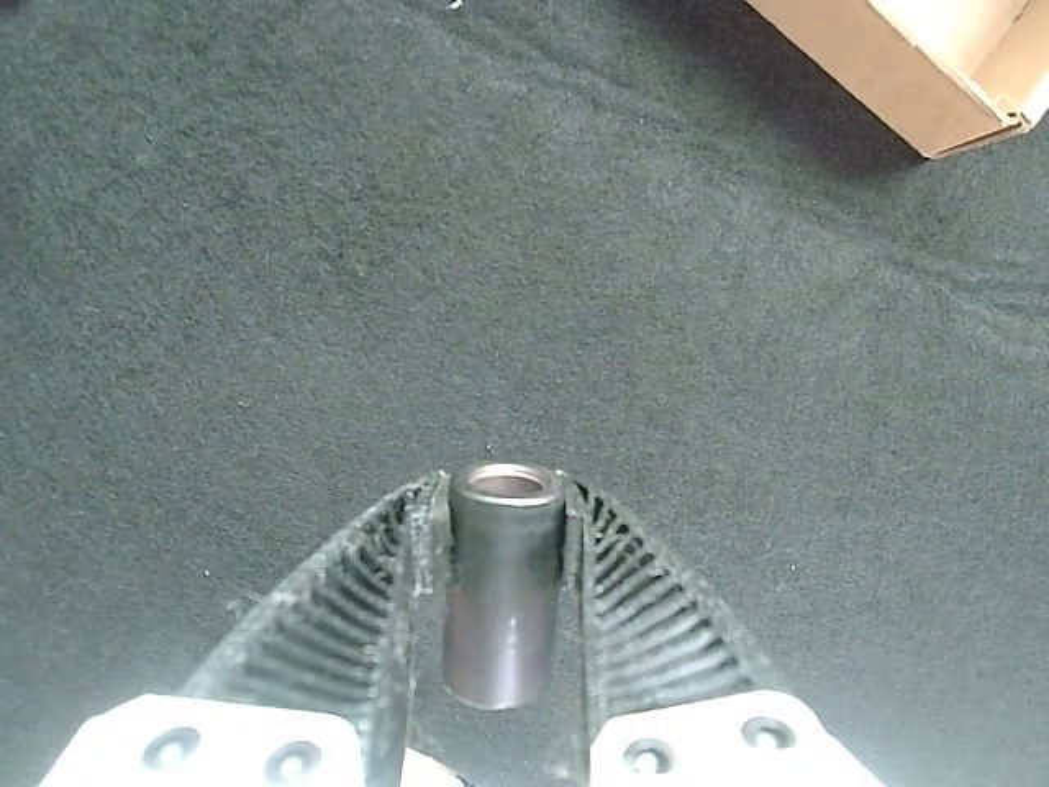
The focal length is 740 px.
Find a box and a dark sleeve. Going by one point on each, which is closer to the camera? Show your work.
Box: pixel (918, 68), depth ≈ 21.4 cm
Dark sleeve: pixel (504, 592), depth ≈ 12.7 cm
Compare the depths: 12.7 < 21.4
Answer: dark sleeve
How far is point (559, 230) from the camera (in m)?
0.24
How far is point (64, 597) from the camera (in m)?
0.22
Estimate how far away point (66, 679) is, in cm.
21.8
